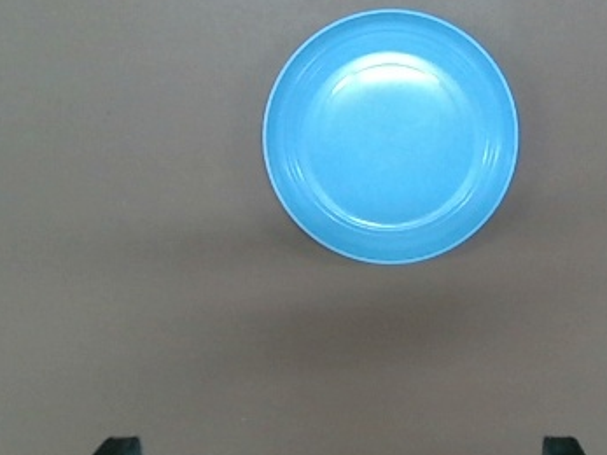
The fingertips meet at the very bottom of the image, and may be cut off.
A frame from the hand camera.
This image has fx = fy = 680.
Lining my fingers up with the blue plate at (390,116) takes a sideways move of 1.3 centimeters right.
To line up on the blue plate, the camera view shows the gripper should go up.
The camera sees the blue plate at a depth of 53.8 centimeters.
